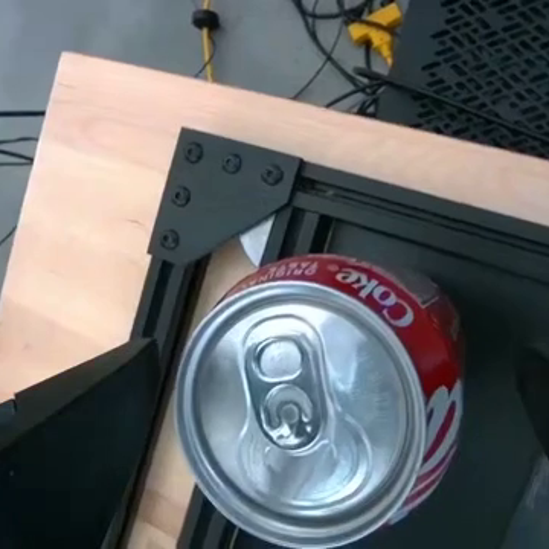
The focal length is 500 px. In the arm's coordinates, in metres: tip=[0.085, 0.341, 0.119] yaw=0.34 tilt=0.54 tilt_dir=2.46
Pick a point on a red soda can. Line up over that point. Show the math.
Red soda can: pixel (313, 403)
Spot straight below the gripper: (340, 365)
Error right in the picture ≈ -0.003 m
Error up in the picture ≈ -0.008 m
Picture right, in the arm's axes = (cos(yaw), sin(yaw)) = (cos(0.34), sin(0.34)) = (0.943, 0.333)
Picture up, in the arm's axes = (-sin(yaw), cos(yaw)) = (-0.333, 0.943)
Move = error right · picture right + error up · picture up = -0.003 · (0.943, 0.333) + (-0.008) · (-0.333, 0.943) = (0.000, -0.009) m
New position = tip + move = (0.085, 0.341) + (0.000, -0.009) = (0.085, 0.332) m
Distance to move = √(0.000² + (-0.009)²) = 0.009 m
Lined up before moving (within 0.02 m)? 0.009 < 0.02, so yes
